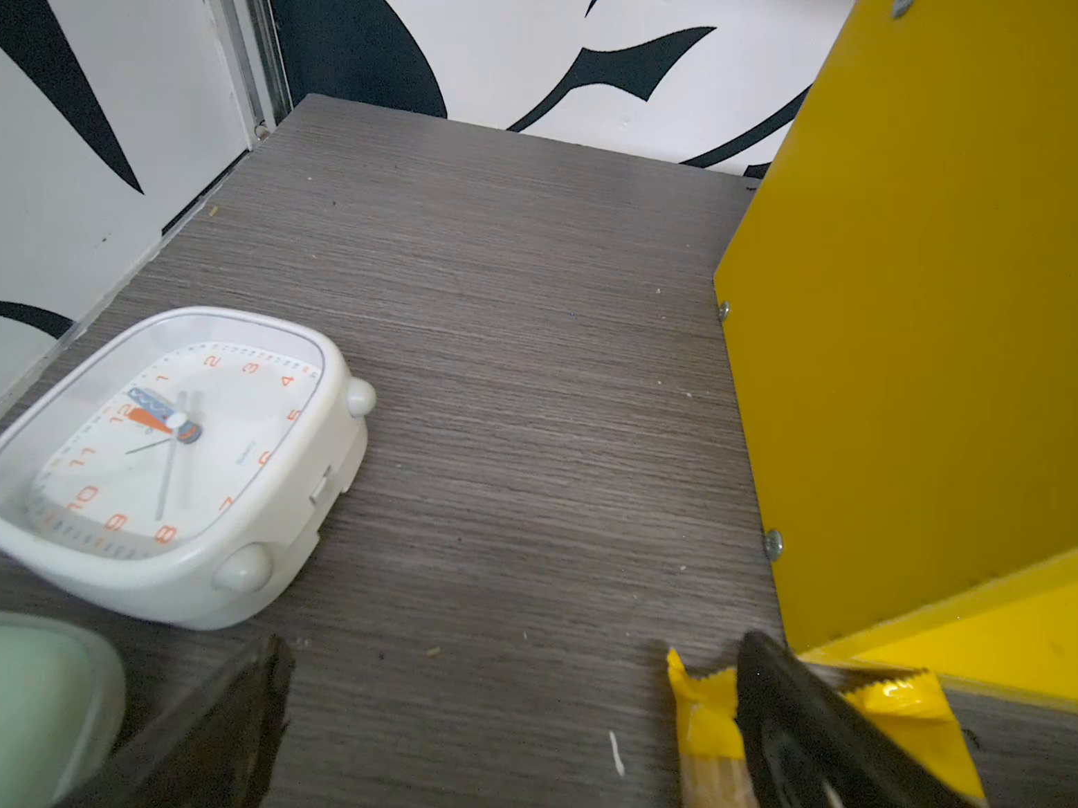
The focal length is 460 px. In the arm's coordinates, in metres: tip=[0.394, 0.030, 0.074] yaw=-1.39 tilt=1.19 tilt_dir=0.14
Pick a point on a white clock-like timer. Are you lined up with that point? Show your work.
White clock-like timer: at (159, 485)
Going straight down, the gripper lands at: (480, 723)
Offset right in the picture ≈ -0.096 m
Offset up in the picture ≈ 0.047 m
Picture right, in the arm's axes = (cos(yaw), sin(yaw)) = (cos(-1.39), sin(-1.39)) = (0.180, -0.984)
Picture up, in the arm's axes = (-sin(yaw), cos(yaw)) = (0.984, 0.180)
Move = offset right * picture right + offset up * picture up = -0.096 * (0.180, -0.984) + 0.047 * (0.984, 0.180) = (0.029, 0.103) m
New position = tip + move = (0.394, 0.030) + (0.029, 0.103) = (0.423, 0.133) m
Length of the move = sqrt(0.029^2 + 0.103^2) = 0.107 m
Lined up (within 0.02 m)? 0.107 >= 0.02, so no
